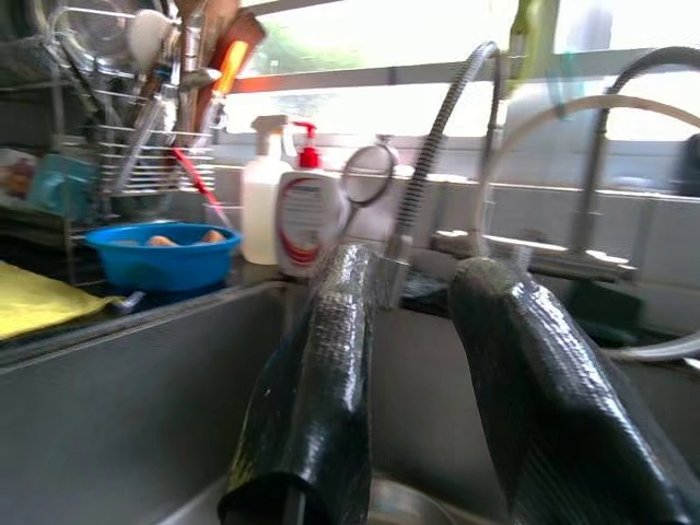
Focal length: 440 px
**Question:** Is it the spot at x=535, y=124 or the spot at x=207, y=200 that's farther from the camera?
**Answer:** the spot at x=207, y=200

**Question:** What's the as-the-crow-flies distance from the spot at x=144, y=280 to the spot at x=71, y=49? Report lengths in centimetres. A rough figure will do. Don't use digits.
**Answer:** thirty centimetres

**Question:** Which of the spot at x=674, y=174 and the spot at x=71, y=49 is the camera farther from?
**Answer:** the spot at x=71, y=49

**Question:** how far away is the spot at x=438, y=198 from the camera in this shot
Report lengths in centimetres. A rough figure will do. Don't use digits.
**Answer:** fifty centimetres

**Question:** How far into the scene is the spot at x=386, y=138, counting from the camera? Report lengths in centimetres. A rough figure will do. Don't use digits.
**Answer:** fifty-four centimetres

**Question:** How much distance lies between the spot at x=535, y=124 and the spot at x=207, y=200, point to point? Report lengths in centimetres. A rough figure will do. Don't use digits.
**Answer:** forty-four centimetres

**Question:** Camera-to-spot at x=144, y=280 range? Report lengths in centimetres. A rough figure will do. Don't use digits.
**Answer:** forty-five centimetres

